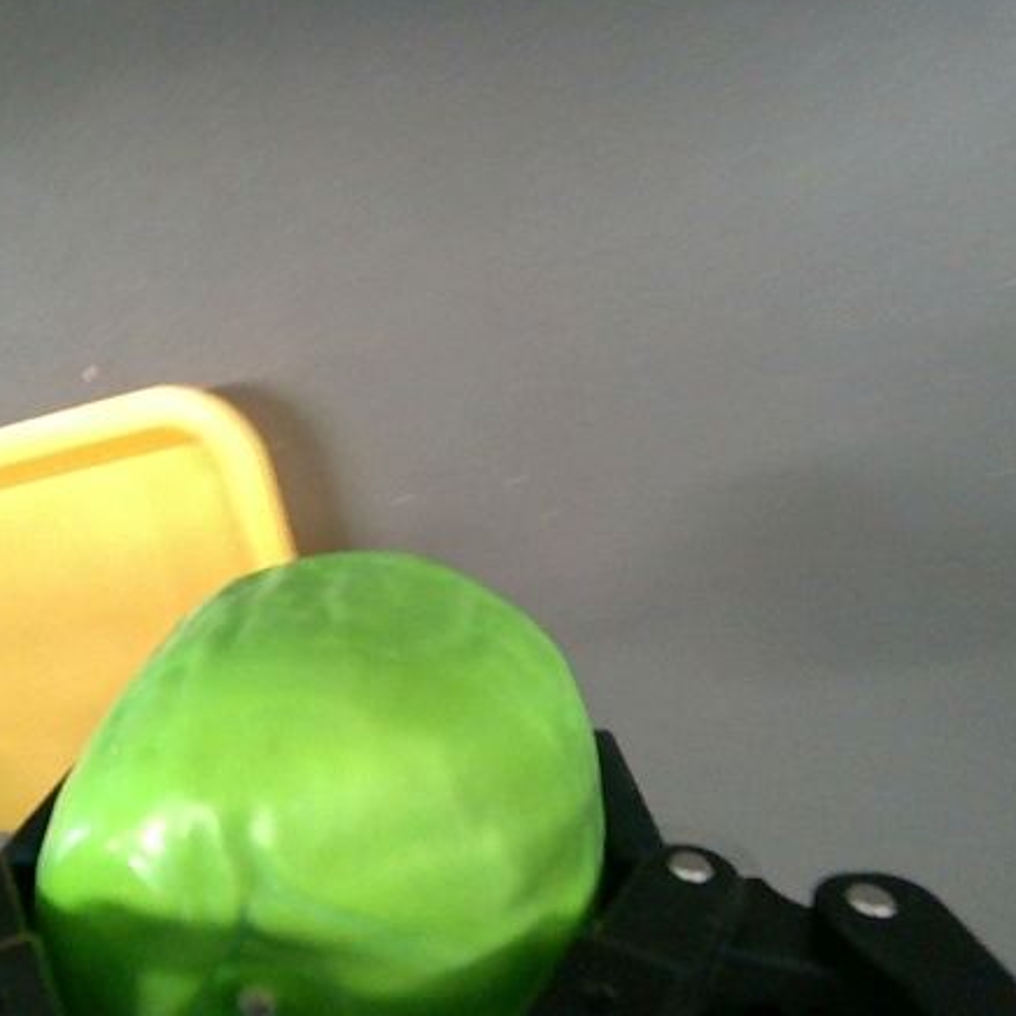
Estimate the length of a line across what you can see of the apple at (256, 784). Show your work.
Real span ≈ 6.9 cm
Endpoints: (64, 784), (600, 784)
Span in the image = 600 - 64 = 536 px
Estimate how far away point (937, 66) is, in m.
0.28
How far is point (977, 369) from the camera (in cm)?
29.6
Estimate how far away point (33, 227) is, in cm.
34.8
